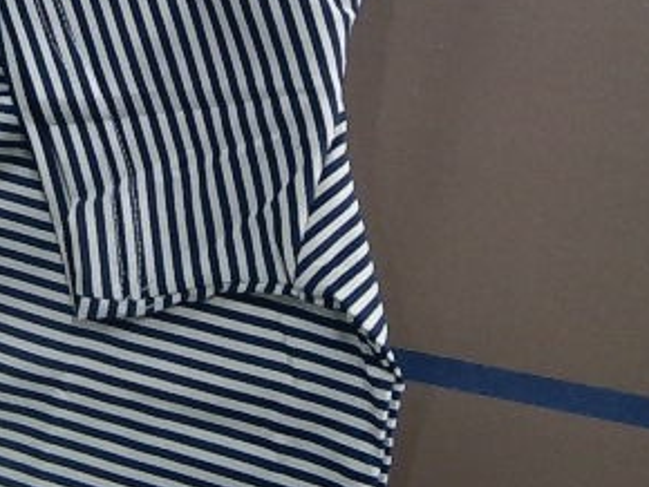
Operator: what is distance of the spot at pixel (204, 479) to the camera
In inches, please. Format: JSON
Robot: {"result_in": 13.6}
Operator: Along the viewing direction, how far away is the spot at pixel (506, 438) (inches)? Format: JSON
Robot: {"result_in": 13.9}
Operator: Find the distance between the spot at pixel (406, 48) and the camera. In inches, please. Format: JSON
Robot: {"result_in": 13.8}
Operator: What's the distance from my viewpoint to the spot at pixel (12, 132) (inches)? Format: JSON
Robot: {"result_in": 13.4}
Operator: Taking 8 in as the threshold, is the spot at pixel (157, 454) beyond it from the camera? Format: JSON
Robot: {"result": true}
